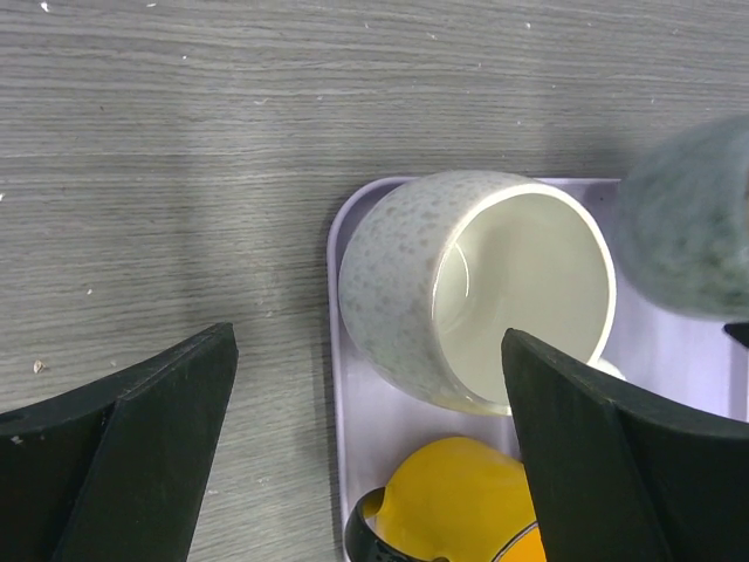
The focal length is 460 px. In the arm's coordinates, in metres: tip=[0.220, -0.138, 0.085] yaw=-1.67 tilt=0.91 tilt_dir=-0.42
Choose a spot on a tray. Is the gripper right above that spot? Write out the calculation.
Tray: at (680, 357)
Where the gripper would land: (311, 313)
Error right in the picture: about 0.260 m
Error up in the picture: about -0.038 m
Picture right, in the arm's axes = (cos(yaw), sin(yaw)) = (cos(-1.67), sin(-1.67)) = (-0.099, -0.995)
Picture up, in the arm's axes = (-sin(yaw), cos(yaw)) = (0.995, -0.099)
Move = error right * picture right + error up * picture up = 0.260 * (-0.099, -0.995) + (-0.038) * (0.995, -0.099) = (-0.064, -0.255) m
New position = tip + move = (0.220, -0.138) + (-0.064, -0.255) = (0.156, -0.393) m
Length of the move = sqrt((-0.064)^2 + (-0.255)^2) = 0.263 m
Lined up (within 0.02 m)? 0.263 >= 0.02, so no
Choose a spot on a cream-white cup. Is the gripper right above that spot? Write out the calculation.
Cream-white cup: at (464, 256)
Where the gripper would land: (311, 313)
Error right in the picture: about 0.073 m
Error up in the picture: about 0.027 m
Picture right, in the arm's axes = (cos(yaw), sin(yaw)) = (cos(-1.67), sin(-1.67)) = (-0.099, -0.995)
Picture up, in the arm's axes = (-sin(yaw), cos(yaw)) = (0.995, -0.099)
Move = error right * picture right + error up * picture up = 0.073 * (-0.099, -0.995) + 0.027 * (0.995, -0.099) = (0.020, -0.075) m
New position = tip + move = (0.220, -0.138) + (0.020, -0.075) = (0.240, -0.213) m
Length of the move = sqrt(0.020^2 + (-0.075)^2) = 0.078 m
Lined up (within 0.02 m)? 0.078 >= 0.02, so no
